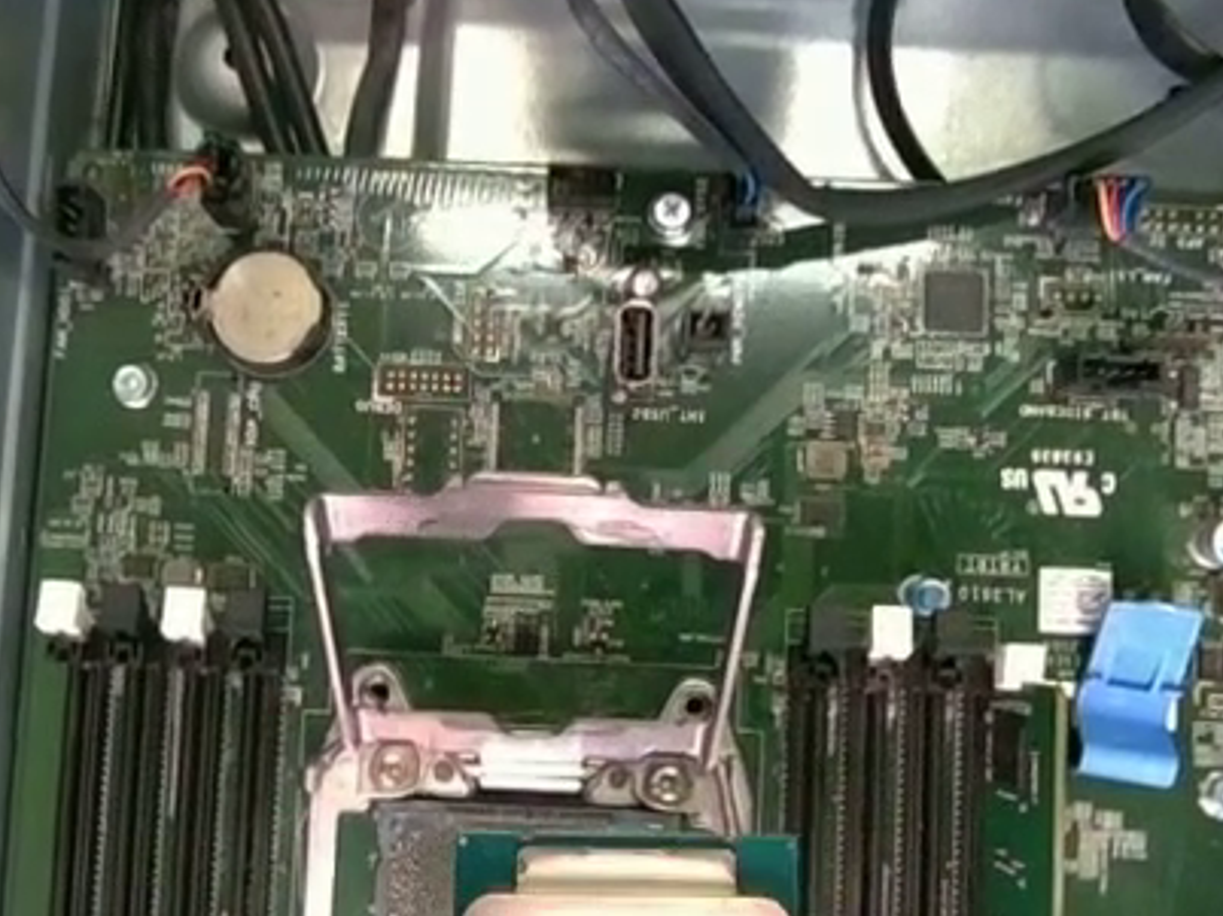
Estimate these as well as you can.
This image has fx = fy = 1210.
**Question:** the blue connector at (1130,692), width
Reply in plain English.
**Answer:** My estimate is 1.7 cm.

**Question:** What is the true length of the blue connector at (1130,692), not its size in pixels? Reply in plain English.
**Answer:** Around 3.0 cm, longest side.

**Question:** How far is the blue connector at (1130,692) from where the picture was taken? Reply in plain English.
**Answer:** Roughly 20.7 cm from the viewpoint.

**Question:** Between the blue connector at (1130,692) and the green circuit board at (1008,418), how far is it? Reply in plain English.
**Answer:** Somewhere around 5.2 cm.

